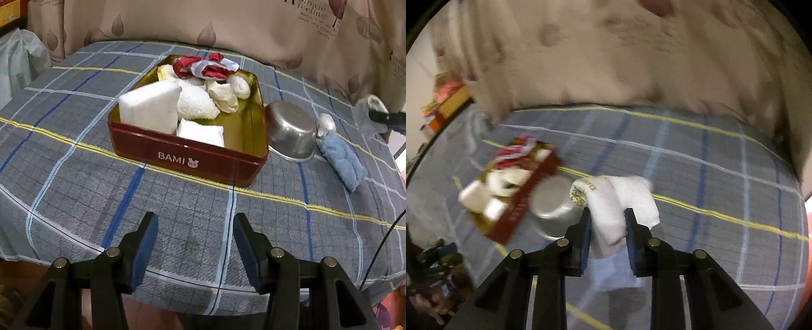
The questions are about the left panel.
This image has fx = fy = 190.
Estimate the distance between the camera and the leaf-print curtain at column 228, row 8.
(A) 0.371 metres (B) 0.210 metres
(A) 0.371 metres

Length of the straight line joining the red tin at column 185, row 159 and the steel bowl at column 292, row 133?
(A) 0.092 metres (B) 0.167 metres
(B) 0.167 metres

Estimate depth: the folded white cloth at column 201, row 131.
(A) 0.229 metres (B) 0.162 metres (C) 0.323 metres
(A) 0.229 metres

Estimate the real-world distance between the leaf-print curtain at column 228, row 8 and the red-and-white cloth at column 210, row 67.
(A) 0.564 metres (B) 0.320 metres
(B) 0.320 metres

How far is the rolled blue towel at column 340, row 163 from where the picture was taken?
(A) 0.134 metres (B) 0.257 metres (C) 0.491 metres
(B) 0.257 metres

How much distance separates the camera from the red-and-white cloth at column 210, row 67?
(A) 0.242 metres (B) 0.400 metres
(A) 0.242 metres

